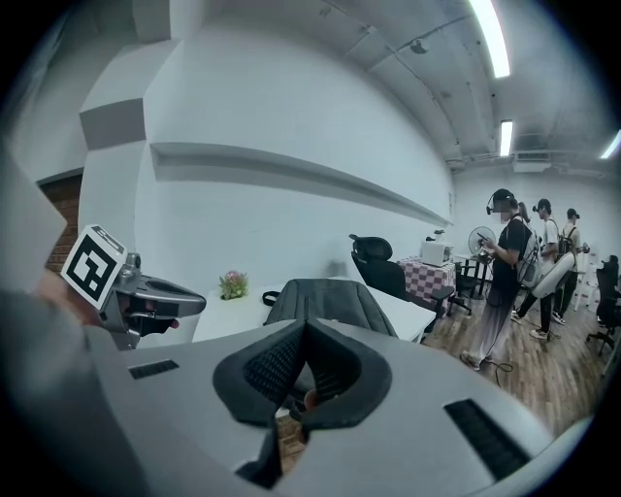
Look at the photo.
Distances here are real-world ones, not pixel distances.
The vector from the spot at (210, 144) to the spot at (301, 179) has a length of 60.1 cm.
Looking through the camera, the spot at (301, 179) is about 97.1 cm away.
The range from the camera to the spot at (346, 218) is 121.4 cm.
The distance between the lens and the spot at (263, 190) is 85.2 cm.
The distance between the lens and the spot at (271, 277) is 92.8 cm.
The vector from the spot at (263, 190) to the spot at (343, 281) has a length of 70.3 cm.
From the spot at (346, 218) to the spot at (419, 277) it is 112.8 cm.
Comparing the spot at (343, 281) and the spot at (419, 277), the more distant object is the spot at (419, 277).
